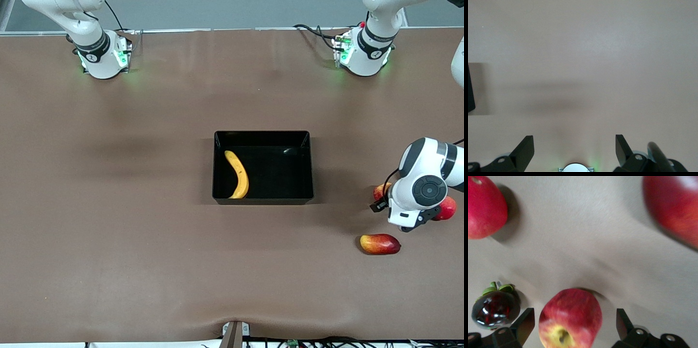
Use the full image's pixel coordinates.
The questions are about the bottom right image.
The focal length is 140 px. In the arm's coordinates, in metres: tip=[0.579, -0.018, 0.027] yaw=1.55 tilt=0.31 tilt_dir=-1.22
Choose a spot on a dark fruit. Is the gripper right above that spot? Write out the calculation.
Dark fruit: at (495, 307)
Going straight down, the gripper lands at: (575, 316)
Offset right in the image ≈ -0.112 m
Offset up in the image ≈ 0.000 m
Image right, in the arm's axes = (cos(yaw), sin(yaw)) = (cos(1.55), sin(1.55)) = (0.021, 1.000)
Image up, in the arm's axes = (-sin(yaw), cos(yaw)) = (-1.000, 0.021)
Move = offset right · image right + offset up · image up = -0.112 · (0.021, 1.000) + 0.000 · (-1.000, 0.021) = (-0.002, -0.112) m
New position = tip + move = (0.579, -0.018) + (-0.002, -0.112) = (0.577, -0.130) m
Length of the move = √((-0.002)² + (-0.112)²) = 0.112 m
Lined up (within 0.02 m)? 0.112 ≥ 0.02, so no
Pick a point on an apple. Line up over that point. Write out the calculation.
Apple: at (570, 317)
Going straight down, the gripper lands at: (575, 316)
Offset right in the image ≈ 0.007 m (as if seen from straight overhead; perspective puts the point's pixel left of the landing spot)
Offset up in the image ≈ 0.017 m
Image right, in the arm's axes = (cos(yaw), sin(yaw)) = (cos(1.55), sin(1.55)) = (0.021, 1.000)
Image up, in the arm's axes = (-sin(yaw), cos(yaw)) = (-1.000, 0.021)
Move = offset right · image right + offset up · image up = 0.007 · (0.021, 1.000) + 0.017 · (-1.000, 0.021) = (-0.017, 0.007) m
New position = tip + move = (0.579, -0.018) + (-0.017, 0.007) = (0.562, -0.011) m
Length of the move = √((-0.017)² + 0.007²) = 0.018 m
Lined up to begin with (within 0.02 m)? 0.018 < 0.02, so yes
